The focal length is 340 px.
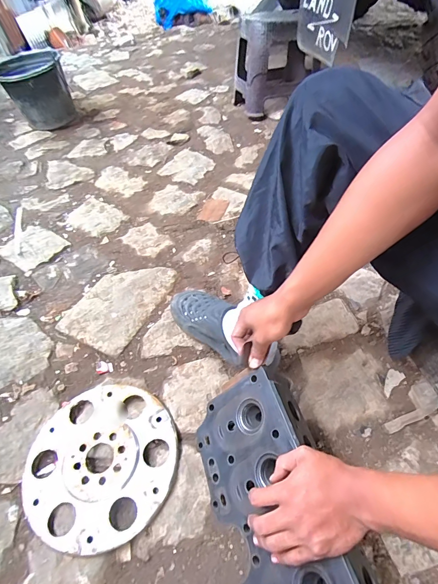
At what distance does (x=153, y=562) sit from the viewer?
1.741 feet

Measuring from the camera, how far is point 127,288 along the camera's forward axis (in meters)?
0.85

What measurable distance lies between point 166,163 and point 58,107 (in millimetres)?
502

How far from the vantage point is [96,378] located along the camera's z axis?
72.7 cm

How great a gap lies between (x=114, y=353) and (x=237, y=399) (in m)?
0.34

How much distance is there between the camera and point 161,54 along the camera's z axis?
6.424 feet

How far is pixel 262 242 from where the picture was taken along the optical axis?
0.57 m

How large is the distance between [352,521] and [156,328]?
0.53 metres

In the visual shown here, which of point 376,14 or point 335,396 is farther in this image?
point 376,14

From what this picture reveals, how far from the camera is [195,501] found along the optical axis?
569mm

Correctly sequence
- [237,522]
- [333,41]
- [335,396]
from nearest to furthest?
[237,522], [335,396], [333,41]

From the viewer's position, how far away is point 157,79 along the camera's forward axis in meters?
1.72

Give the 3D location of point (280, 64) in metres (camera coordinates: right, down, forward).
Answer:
(0.283, -1.048, 1.561)

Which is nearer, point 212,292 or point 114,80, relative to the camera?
point 212,292

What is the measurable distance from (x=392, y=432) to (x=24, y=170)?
1.36 m

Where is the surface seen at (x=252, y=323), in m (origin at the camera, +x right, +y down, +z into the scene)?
(0.050, 0.047, 0.496)

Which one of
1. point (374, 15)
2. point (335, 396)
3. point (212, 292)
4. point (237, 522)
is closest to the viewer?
point (237, 522)

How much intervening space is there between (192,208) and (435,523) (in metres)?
0.96

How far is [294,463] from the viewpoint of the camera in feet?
1.40

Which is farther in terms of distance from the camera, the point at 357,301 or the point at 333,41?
the point at 333,41

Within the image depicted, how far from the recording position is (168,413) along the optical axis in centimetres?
65.3

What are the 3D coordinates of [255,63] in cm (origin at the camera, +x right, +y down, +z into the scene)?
(13.6, -84.3, 125.0)

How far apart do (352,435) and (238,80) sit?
143.6cm
